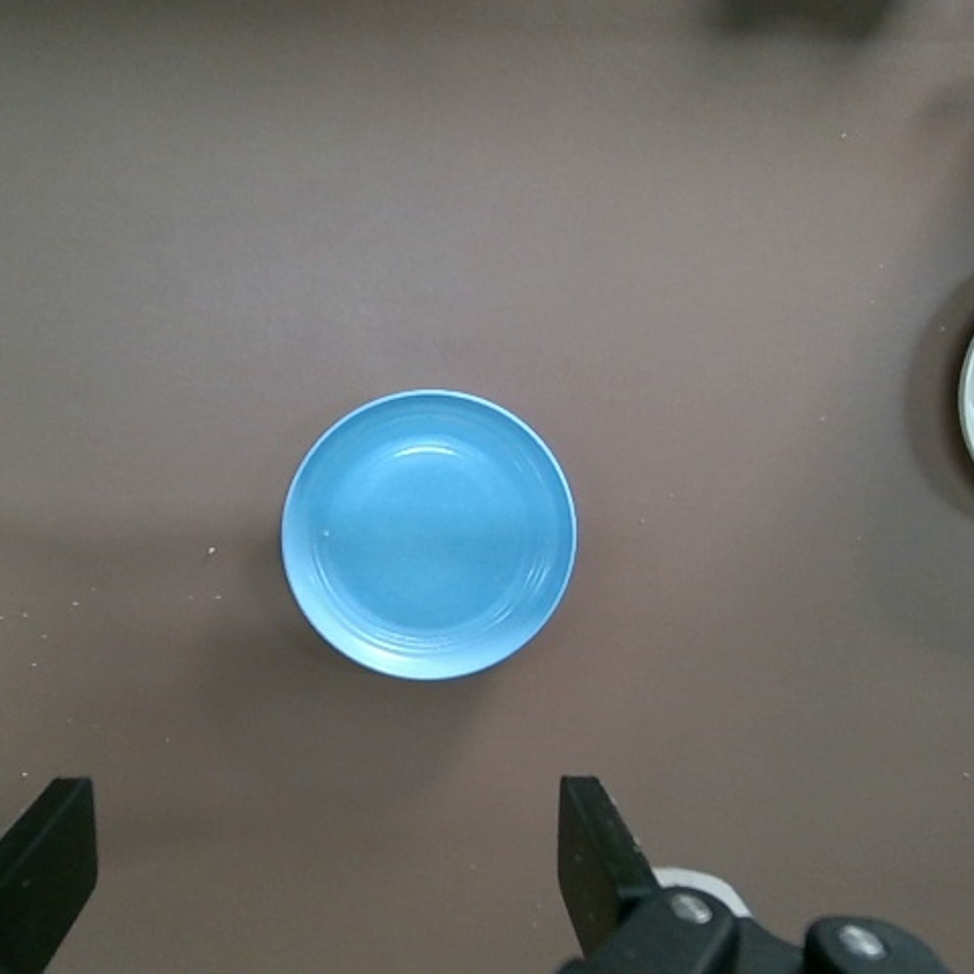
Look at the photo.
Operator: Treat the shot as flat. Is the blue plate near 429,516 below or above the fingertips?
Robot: above
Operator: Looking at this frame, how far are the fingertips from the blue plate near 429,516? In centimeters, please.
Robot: ~38.7 cm
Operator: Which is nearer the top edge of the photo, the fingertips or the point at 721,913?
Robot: the fingertips
